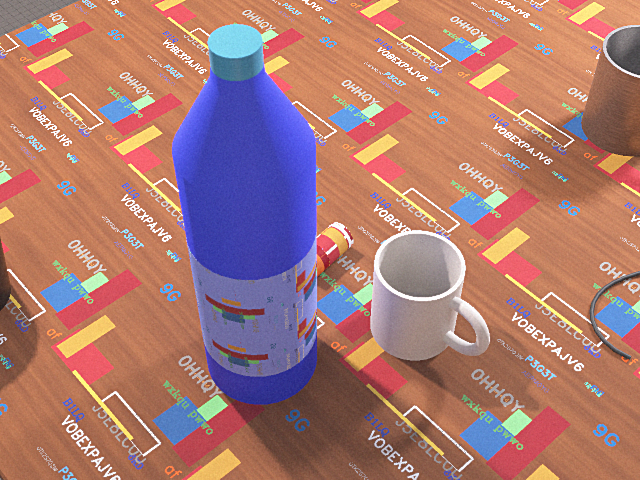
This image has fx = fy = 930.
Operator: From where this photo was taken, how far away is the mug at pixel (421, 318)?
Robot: About 700 millimetres.
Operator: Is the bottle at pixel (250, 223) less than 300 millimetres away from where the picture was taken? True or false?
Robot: false
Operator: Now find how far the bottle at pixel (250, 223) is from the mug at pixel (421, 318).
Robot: About 197 millimetres, straight-line.
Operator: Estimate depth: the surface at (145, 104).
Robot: The camera is 945 millimetres from the surface at (145, 104).
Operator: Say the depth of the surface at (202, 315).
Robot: Roughly 665 millimetres from the viewpoint.
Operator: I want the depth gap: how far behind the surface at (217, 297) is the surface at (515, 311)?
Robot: I'd say 151 millimetres.
